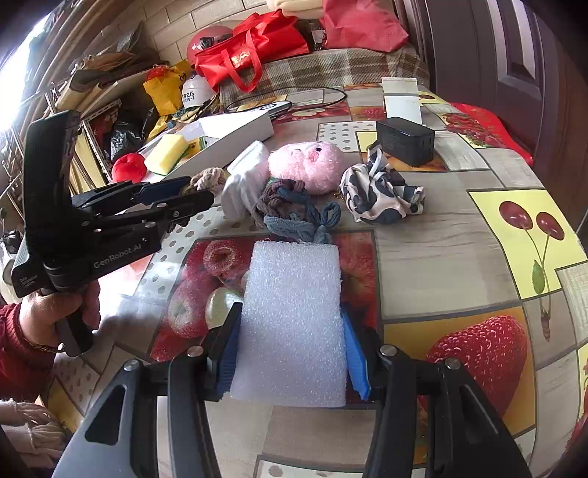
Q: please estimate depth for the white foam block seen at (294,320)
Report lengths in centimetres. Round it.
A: ~10 cm
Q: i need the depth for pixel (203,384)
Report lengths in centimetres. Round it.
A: ~6 cm
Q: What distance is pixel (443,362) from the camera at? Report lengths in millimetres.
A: ~63 mm
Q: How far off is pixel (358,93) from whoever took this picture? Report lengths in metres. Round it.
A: ~0.42 m
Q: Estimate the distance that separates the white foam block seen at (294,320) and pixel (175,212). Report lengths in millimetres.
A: ~114 mm
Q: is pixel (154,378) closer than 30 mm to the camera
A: no
